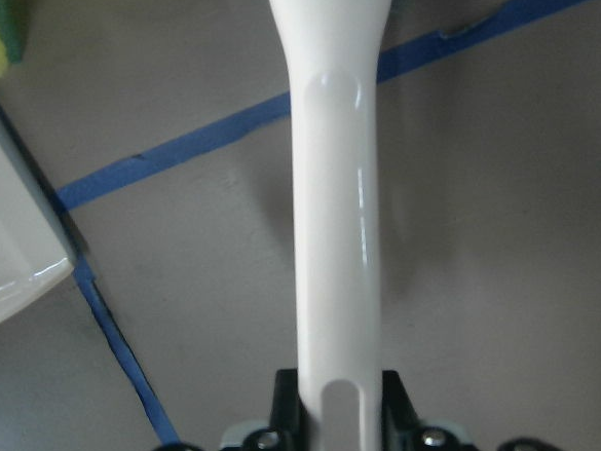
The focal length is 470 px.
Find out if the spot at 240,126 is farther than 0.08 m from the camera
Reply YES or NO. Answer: YES
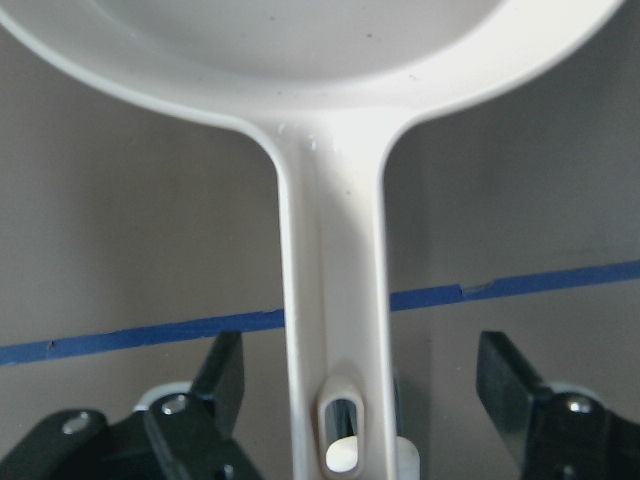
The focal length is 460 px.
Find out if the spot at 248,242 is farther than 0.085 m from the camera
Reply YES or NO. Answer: YES
